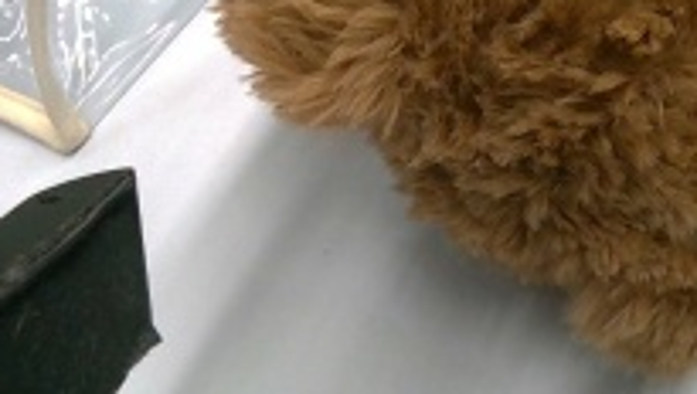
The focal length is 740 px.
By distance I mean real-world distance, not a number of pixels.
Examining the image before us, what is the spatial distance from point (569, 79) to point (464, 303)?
0.340 ft

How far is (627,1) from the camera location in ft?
0.362

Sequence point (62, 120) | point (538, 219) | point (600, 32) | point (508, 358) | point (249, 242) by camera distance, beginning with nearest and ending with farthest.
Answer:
point (600, 32) → point (538, 219) → point (508, 358) → point (249, 242) → point (62, 120)

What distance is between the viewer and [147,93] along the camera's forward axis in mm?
263

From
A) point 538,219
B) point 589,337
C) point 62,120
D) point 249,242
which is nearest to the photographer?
point 538,219

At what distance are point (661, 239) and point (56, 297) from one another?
0.344ft

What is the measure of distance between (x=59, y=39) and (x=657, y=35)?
23.8 cm

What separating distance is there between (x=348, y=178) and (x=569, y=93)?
4.86 inches

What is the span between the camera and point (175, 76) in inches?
10.45

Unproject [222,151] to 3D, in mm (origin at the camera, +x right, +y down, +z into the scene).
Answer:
(-40, -15, 246)

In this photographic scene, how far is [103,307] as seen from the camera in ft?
0.258

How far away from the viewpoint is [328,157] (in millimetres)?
238

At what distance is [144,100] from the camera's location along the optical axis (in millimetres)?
262

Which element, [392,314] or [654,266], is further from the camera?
[392,314]

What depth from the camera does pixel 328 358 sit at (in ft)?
0.674

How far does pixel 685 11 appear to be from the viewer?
0.106 m

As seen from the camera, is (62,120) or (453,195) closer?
(453,195)

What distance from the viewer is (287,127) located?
0.810 ft

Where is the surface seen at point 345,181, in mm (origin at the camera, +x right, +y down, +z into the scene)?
(-1, -5, 233)

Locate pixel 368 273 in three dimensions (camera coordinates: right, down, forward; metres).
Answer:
(0.006, 0.022, 0.216)

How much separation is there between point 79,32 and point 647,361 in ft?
0.752

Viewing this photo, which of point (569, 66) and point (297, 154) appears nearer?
point (569, 66)

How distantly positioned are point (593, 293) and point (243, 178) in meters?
0.125
